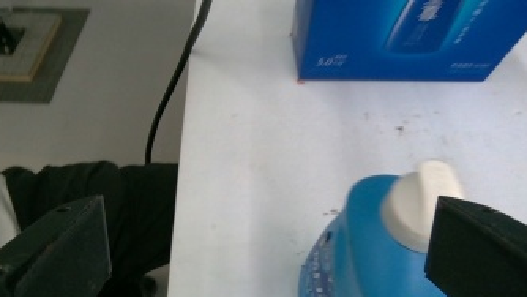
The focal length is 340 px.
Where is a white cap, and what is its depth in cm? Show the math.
Position in the image: (411, 201)
Endpoints: (395, 240), (446, 165)
Size in the image = √((446 - 395)² + (240 - 165)²) = 91 px
True size ≈ 3.7 cm
Depth = focal length × true size / size in the image = 340 × 3.7 / 91 = 13.8 cm
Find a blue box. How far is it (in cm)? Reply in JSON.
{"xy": [381, 40], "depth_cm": 39.2}
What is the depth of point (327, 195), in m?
0.360
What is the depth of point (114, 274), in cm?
47.7
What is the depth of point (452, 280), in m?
0.088
